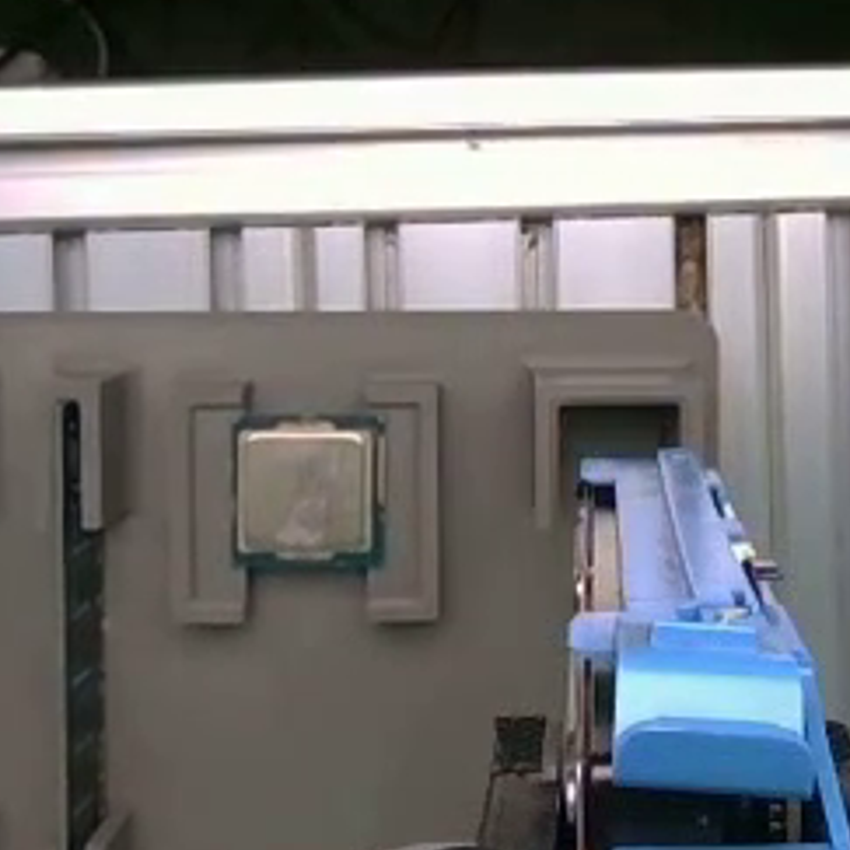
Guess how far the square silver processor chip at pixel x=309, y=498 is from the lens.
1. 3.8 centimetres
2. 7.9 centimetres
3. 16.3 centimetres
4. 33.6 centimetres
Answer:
4. 33.6 centimetres
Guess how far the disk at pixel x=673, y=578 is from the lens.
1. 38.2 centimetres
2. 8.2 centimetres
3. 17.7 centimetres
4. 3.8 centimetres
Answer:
3. 17.7 centimetres
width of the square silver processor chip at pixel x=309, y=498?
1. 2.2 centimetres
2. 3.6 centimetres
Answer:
2. 3.6 centimetres
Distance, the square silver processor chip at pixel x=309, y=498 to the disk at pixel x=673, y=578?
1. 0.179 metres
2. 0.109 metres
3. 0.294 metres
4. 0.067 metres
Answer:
1. 0.179 metres
